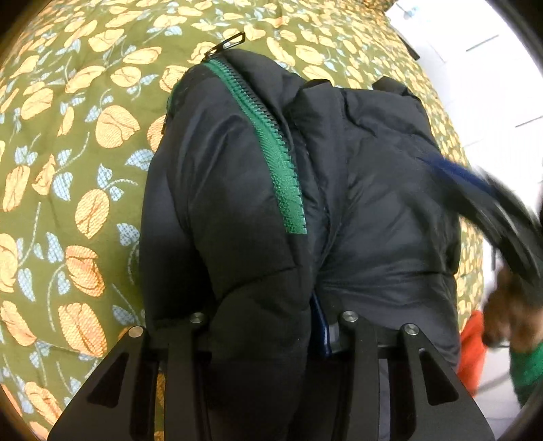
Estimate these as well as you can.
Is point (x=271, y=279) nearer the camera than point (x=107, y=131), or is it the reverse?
point (x=271, y=279)
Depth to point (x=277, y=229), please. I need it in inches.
3.2 in
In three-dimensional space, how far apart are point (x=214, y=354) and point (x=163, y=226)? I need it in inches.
2.4 in
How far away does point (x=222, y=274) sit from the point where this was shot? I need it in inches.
3.1 in
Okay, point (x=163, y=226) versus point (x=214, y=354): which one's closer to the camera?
point (x=214, y=354)
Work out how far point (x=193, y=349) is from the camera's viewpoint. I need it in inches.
2.4 in
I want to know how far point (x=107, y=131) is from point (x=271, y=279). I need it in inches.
5.7 in
